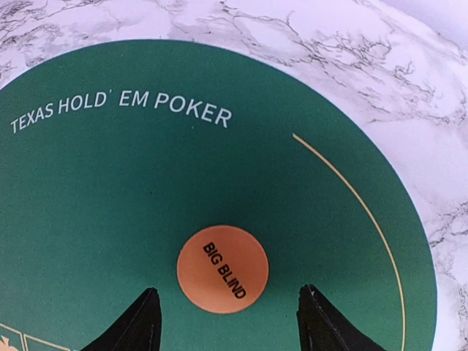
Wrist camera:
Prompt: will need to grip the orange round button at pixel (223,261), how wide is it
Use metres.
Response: Approx. 0.049 metres

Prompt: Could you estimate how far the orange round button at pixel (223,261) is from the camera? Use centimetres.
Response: Approx. 12.8 centimetres

